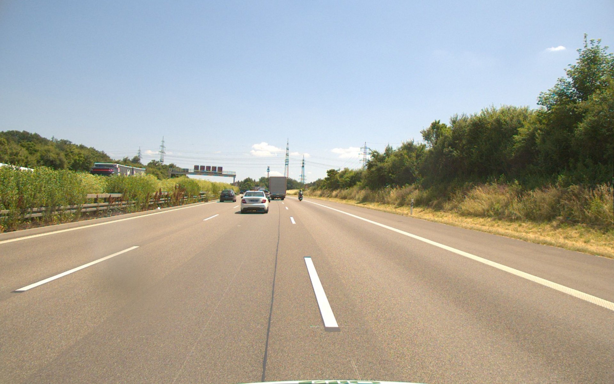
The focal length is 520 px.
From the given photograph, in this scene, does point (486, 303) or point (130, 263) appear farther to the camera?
point (130, 263)

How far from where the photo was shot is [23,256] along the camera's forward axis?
1166 cm

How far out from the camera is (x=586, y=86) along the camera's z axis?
2798cm

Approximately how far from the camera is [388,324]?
6.02m

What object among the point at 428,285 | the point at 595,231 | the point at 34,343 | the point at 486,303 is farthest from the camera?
the point at 595,231

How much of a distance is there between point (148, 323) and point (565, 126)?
27915 mm

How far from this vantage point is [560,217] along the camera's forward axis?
21.2m

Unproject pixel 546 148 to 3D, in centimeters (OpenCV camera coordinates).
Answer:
(1278, -210, 2814)

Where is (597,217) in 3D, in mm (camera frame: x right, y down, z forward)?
(10672, 1033, 19330)

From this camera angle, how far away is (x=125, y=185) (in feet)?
94.1

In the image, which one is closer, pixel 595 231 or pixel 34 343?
pixel 34 343

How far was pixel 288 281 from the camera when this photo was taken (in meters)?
8.83

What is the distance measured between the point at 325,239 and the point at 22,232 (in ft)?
31.1

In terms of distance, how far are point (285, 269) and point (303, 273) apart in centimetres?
59

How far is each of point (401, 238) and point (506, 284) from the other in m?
8.32

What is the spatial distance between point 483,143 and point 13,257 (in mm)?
32878

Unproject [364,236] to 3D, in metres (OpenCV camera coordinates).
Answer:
(1.83, 1.56, 17.88)

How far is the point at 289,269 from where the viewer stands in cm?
1000

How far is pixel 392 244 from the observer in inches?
602

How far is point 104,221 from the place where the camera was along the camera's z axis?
23.6m

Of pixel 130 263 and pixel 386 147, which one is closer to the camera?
pixel 130 263

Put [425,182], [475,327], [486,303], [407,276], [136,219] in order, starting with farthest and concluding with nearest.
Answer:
[425,182], [136,219], [407,276], [486,303], [475,327]

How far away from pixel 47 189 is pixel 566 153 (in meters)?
25.1
